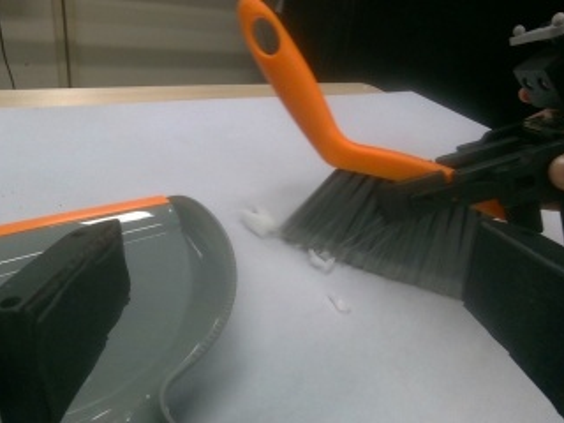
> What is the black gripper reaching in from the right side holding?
An orange-handled brush
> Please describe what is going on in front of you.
A brush with grey bristles is resting on a pale table beside a few small white scraps, with a grey dustpan to the left. It looks like a sweeping task, and the scraps are still on the table. Dark gripper jaws show at both sides of the view.
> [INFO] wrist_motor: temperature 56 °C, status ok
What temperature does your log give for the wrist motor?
The log gives the wrist motor temperature as 56 °C.
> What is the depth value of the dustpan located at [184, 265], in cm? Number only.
22.5
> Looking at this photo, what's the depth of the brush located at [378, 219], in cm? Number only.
25.6
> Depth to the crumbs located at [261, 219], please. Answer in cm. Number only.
28.2
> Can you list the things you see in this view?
I see a grey dustpan with an orange edge, a brush with an orange handle, some small white bits, a pale tabletop and black gripper parts.
